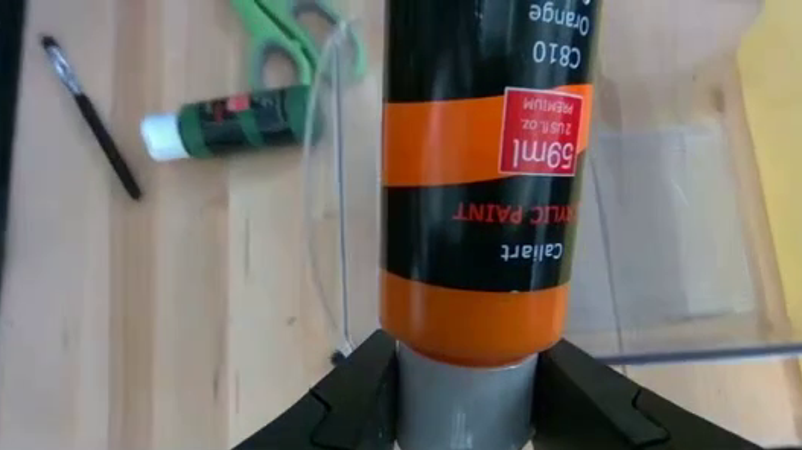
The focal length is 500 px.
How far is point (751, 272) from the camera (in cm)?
28.2
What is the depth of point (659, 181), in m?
0.295
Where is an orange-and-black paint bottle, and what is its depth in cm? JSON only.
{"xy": [490, 58], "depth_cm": 6.8}
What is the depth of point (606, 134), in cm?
30.3
